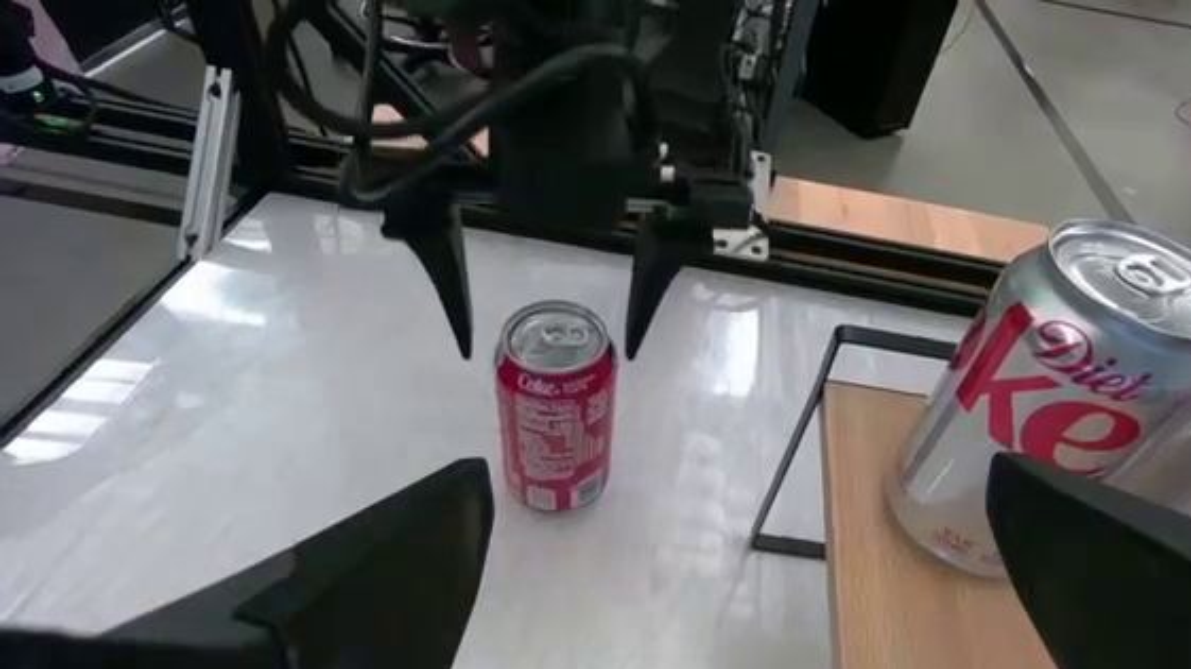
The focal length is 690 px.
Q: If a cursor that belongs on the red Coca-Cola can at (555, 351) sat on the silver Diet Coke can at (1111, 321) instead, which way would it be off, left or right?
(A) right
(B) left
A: A
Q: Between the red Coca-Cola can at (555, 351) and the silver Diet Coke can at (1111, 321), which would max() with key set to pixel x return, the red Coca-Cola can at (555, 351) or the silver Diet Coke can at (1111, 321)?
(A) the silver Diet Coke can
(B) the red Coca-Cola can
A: A
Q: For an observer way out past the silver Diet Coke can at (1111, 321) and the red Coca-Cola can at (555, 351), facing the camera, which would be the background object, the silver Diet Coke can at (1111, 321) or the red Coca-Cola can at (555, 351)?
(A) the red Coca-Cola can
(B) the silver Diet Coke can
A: B
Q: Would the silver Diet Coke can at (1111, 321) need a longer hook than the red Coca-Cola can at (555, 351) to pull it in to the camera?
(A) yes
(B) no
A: B
